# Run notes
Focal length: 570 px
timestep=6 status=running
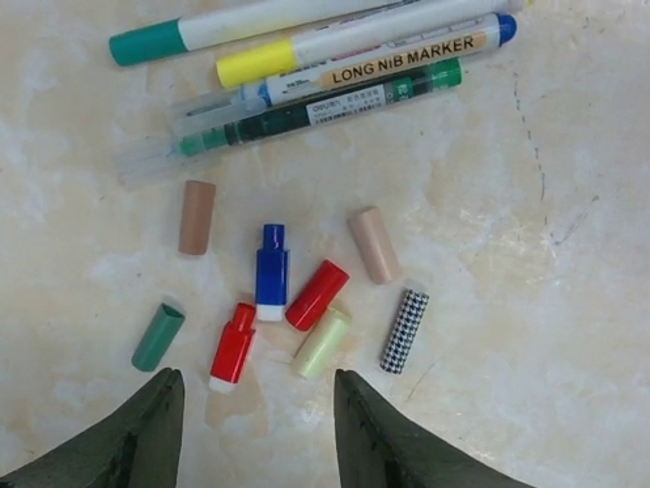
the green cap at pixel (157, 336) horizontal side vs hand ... left
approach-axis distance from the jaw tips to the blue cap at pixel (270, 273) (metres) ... 0.082
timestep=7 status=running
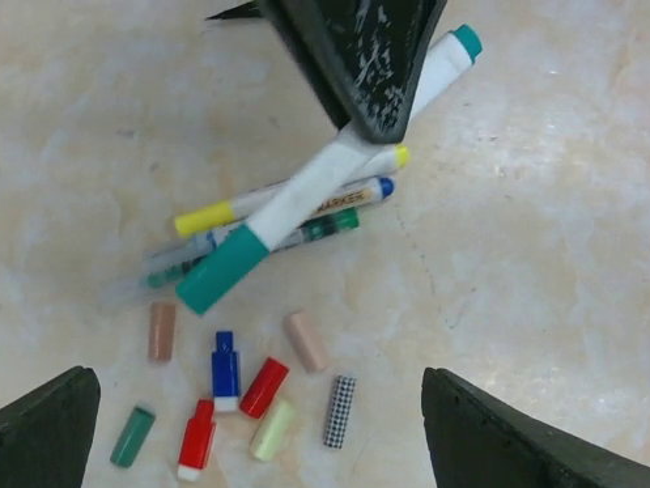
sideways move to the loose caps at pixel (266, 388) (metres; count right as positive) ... 0.004
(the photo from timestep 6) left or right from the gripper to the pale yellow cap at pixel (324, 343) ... right
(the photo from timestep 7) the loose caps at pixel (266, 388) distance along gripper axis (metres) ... 0.072
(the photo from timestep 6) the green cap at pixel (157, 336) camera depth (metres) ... 0.250
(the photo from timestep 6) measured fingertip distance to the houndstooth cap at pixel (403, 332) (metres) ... 0.105
